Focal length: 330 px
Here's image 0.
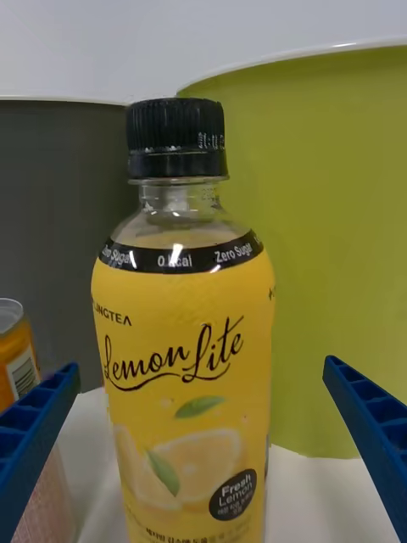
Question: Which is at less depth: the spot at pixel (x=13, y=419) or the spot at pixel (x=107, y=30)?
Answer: The spot at pixel (x=13, y=419)

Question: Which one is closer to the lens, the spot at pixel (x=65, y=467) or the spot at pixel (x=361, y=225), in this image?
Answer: The spot at pixel (x=361, y=225)

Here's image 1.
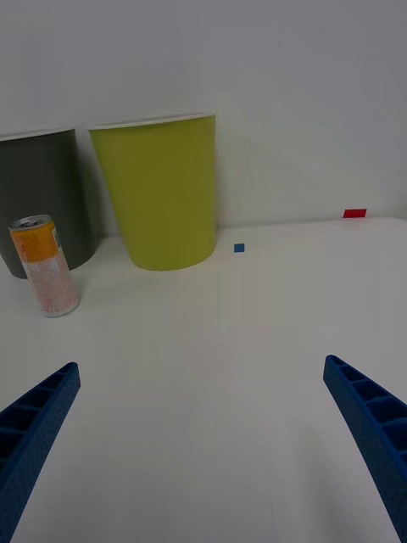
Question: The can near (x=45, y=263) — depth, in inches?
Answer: 16.7 inches

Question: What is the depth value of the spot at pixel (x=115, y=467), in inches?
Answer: 10.3 inches

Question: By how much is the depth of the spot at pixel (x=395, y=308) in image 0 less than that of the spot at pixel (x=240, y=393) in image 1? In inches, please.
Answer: 5.7 inches

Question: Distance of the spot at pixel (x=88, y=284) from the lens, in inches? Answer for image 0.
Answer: 10.0 inches

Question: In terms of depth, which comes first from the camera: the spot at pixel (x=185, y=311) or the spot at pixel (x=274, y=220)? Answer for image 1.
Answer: The spot at pixel (x=185, y=311)

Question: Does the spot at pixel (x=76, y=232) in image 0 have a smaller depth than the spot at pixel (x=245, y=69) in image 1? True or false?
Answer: True

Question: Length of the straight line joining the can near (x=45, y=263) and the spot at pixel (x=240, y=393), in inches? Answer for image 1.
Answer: 11.4 inches

